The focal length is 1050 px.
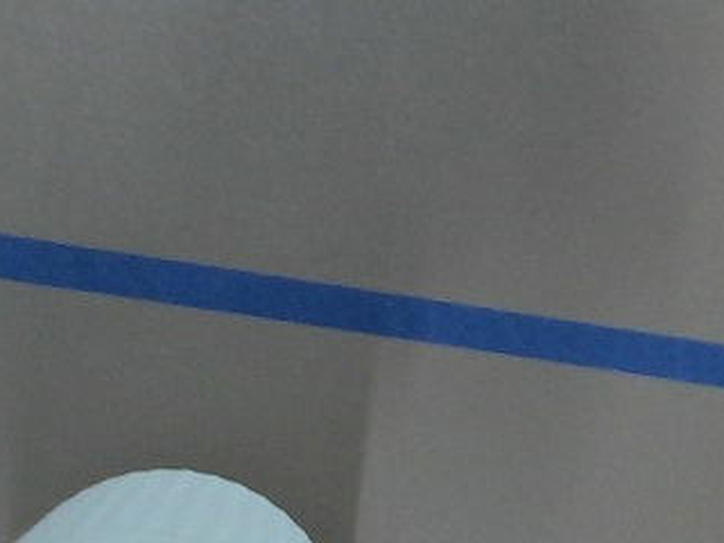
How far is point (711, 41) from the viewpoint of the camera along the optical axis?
0.246 meters

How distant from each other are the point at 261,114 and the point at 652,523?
0.130 metres

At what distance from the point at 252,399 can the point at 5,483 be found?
58 mm

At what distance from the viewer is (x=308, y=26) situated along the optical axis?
0.234 m

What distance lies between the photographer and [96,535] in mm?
157

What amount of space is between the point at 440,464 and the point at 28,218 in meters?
0.108

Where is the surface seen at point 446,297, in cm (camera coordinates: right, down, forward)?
(1.9, 0.6, 24.0)

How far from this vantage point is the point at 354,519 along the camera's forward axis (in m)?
0.240

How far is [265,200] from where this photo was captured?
0.234m

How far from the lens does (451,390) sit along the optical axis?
0.791ft

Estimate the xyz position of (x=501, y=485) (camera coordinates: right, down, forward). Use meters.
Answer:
(0.032, 0.049, 0.243)

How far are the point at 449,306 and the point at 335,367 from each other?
0.029m

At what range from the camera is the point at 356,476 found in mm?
239

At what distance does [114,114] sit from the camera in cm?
22.9

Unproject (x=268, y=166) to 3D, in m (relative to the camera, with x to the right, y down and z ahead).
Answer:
(-0.021, -0.024, 0.234)

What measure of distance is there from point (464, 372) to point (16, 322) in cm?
10.2

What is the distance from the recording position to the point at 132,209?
230 millimetres

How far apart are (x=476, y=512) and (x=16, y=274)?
0.385 feet
